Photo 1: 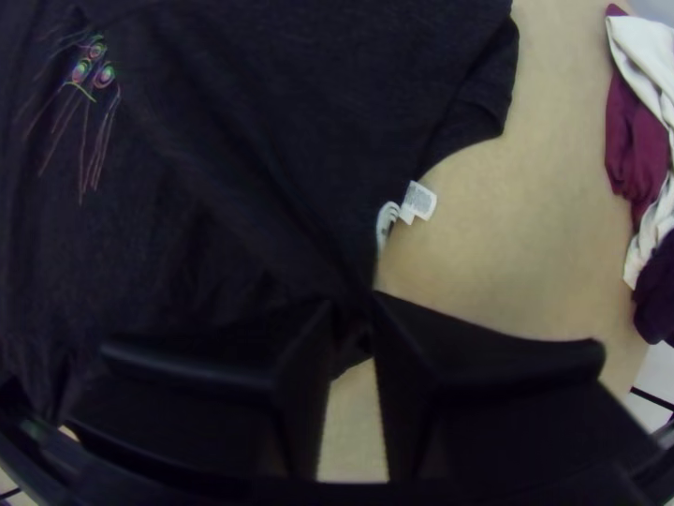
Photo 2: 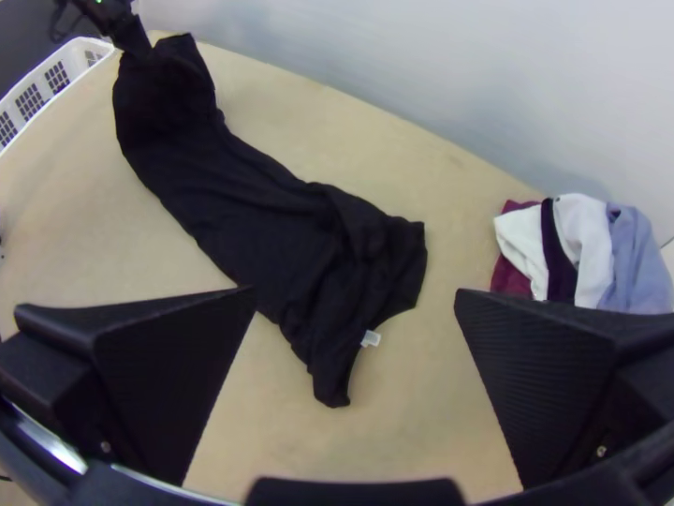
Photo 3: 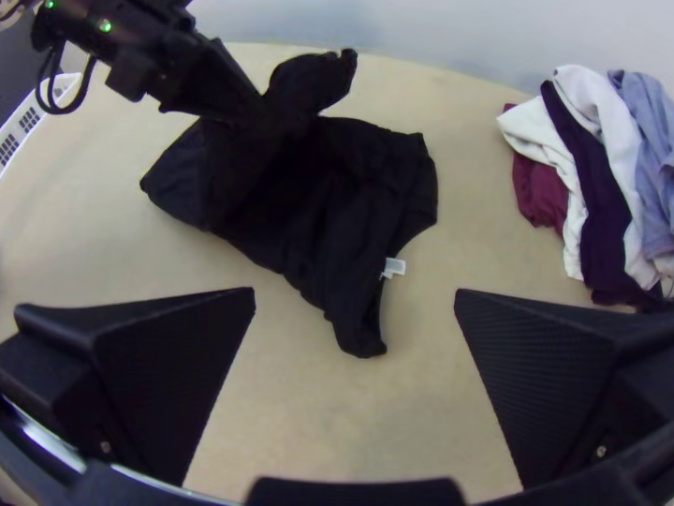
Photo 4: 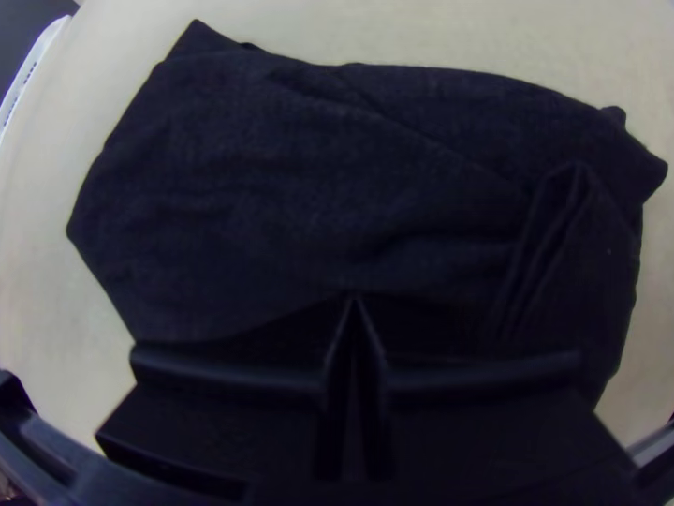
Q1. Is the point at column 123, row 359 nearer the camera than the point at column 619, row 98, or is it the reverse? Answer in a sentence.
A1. Between the point at column 619, row 98 and the point at column 123, row 359, the nearer to the camera turns out to be the point at column 619, row 98.

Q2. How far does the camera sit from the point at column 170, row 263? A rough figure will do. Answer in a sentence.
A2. The point at column 170, row 263 has a depth from the camera of 14 cm.

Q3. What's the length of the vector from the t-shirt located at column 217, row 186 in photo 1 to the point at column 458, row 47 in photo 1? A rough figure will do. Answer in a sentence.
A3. A straight line from the t-shirt located at column 217, row 186 in photo 1 to the point at column 458, row 47 in photo 1 would be 15 cm long.

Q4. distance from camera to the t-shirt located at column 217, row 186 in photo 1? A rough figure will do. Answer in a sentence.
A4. The t-shirt located at column 217, row 186 in photo 1 appears at a camera distance of 14 cm.

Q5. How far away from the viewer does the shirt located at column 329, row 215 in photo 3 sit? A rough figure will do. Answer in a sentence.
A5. The camera sees the shirt located at column 329, row 215 in photo 3 at a depth of 33 cm.

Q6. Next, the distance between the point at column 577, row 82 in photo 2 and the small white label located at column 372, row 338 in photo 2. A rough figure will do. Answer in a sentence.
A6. The 3D distance between the point at column 577, row 82 in photo 2 and the small white label located at column 372, row 338 in photo 2 comes to 56 cm.

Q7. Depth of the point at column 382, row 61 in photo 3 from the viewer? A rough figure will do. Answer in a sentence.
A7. The z-distance from the camera to the point at column 382, row 61 in photo 3 is 48 cm.

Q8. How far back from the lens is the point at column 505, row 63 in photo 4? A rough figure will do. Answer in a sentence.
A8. Looking through the camera, the point at column 505, row 63 in photo 4 is about 14 cm away.

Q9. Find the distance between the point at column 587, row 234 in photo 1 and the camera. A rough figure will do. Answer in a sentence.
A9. The point at column 587, row 234 in photo 1 sits 18 cm from the camera.

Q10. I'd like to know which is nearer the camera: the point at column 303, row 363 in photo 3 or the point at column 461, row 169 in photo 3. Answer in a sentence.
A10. Between the point at column 303, row 363 in photo 3 and the point at column 461, row 169 in photo 3, the one that comes first in depth is the point at column 303, row 363 in photo 3.

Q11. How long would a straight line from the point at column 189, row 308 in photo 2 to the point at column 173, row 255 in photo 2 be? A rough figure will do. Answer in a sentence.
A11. The point at column 189, row 308 in photo 2 and the point at column 173, row 255 in photo 2 are 37 cm apart.

